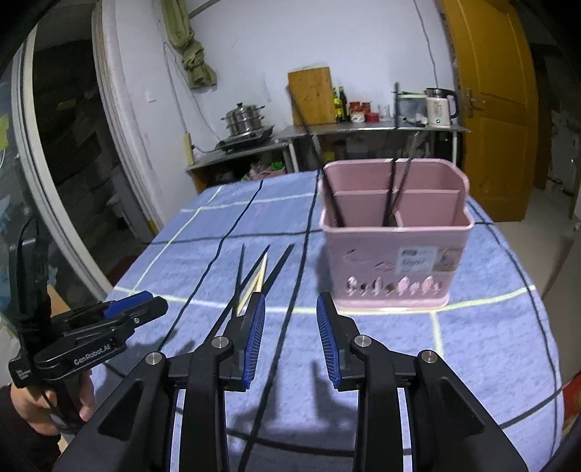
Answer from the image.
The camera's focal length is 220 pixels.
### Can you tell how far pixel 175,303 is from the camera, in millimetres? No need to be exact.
312 mm

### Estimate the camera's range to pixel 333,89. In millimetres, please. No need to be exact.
1267 mm

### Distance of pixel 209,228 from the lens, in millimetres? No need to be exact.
482 mm

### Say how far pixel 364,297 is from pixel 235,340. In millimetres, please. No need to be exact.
186 mm

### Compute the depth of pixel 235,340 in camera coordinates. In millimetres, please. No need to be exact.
80 mm

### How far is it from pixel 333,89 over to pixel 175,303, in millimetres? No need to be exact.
1587 mm

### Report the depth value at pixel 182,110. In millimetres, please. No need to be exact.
1267 mm

